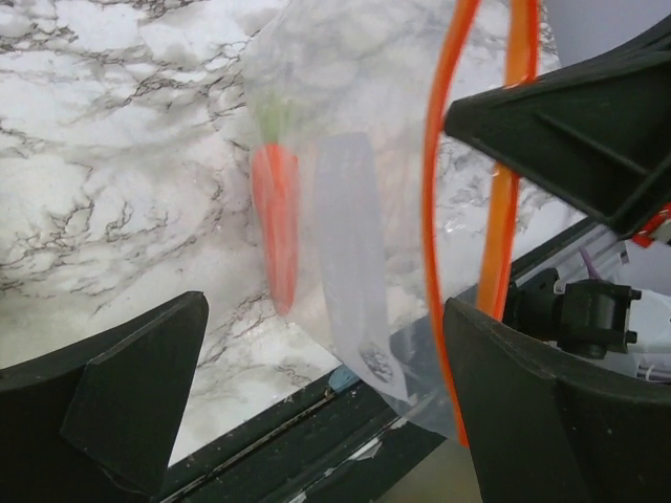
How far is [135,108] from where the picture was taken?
1.107 feet

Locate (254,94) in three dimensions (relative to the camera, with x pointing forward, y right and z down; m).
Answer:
(0.391, -0.080, -0.155)

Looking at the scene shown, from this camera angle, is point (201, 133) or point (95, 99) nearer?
point (95, 99)

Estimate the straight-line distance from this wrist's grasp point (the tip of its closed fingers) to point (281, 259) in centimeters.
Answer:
23.8

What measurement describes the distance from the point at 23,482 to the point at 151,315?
5.5cm

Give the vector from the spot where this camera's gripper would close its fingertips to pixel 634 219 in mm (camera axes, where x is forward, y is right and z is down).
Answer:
(9, 122, -33)

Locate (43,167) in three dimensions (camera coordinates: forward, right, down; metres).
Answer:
(0.303, -0.220, -0.067)

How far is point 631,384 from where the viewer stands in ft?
0.246

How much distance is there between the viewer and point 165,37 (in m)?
0.352

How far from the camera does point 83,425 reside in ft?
0.258

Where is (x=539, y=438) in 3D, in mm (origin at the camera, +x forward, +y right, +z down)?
(77, 38, 35)

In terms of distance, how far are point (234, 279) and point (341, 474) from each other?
0.229 metres

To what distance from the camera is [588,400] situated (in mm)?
62

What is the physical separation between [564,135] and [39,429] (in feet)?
0.617

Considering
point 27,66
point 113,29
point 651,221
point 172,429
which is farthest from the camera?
point 113,29

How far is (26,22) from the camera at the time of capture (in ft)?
0.992

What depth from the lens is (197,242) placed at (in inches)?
14.11

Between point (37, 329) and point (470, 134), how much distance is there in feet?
1.051

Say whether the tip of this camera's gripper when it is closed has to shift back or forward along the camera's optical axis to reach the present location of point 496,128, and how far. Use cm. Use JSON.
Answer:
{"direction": "forward", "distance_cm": 2.1}

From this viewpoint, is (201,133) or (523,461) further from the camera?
(201,133)

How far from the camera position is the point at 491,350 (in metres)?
0.101

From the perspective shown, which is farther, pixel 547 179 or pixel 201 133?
pixel 201 133

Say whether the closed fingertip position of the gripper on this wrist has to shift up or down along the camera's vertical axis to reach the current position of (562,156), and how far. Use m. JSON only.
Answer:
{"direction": "up", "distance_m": 0.060}

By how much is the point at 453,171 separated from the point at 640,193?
1.241 ft

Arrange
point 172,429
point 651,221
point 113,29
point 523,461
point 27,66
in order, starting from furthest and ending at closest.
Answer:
point 113,29, point 27,66, point 651,221, point 172,429, point 523,461

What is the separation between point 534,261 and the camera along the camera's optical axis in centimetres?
60.0

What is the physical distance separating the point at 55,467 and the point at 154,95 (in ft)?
1.118
